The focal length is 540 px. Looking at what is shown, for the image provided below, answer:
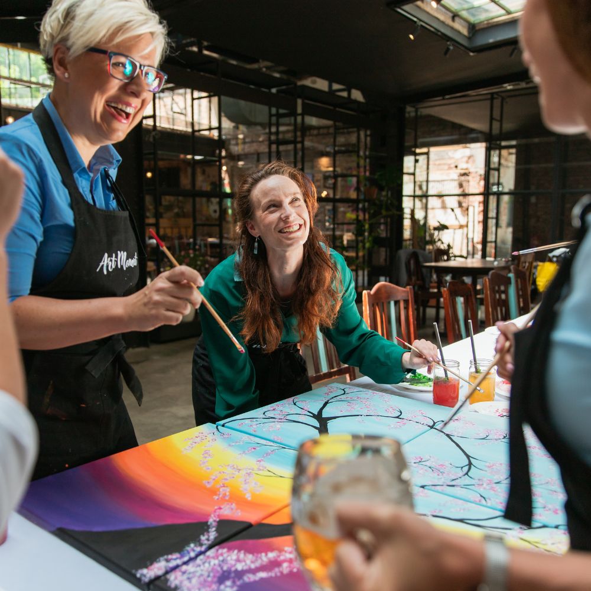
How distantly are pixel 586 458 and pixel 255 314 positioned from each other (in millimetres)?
1557

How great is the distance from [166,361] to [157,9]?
3415mm

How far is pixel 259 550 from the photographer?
90 centimetres

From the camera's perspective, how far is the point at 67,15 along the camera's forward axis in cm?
129

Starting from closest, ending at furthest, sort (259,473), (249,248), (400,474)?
(400,474), (259,473), (249,248)

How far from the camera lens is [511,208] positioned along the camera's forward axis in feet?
32.1

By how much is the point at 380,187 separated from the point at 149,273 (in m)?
5.12

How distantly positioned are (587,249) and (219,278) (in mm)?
1743

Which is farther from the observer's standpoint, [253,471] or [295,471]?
[253,471]

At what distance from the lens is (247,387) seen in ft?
6.63

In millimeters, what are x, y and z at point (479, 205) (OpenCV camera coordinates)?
(3400, -1654, 9938)

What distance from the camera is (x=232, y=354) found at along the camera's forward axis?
200 centimetres

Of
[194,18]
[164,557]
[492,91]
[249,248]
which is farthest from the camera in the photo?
[492,91]

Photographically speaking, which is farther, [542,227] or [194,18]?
[542,227]

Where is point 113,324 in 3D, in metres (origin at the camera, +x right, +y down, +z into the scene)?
(-0.41, 0.06, 1.21)

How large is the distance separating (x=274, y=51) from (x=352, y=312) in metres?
5.66

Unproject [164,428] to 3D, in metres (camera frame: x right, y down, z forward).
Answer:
(-0.94, 0.94, 3.83)

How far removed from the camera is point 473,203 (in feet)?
32.8

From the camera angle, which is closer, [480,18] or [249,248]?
[249,248]

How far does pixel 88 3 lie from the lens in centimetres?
127

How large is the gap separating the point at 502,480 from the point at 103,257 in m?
1.08

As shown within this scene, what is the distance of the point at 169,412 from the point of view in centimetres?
418

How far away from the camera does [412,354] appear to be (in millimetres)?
1852
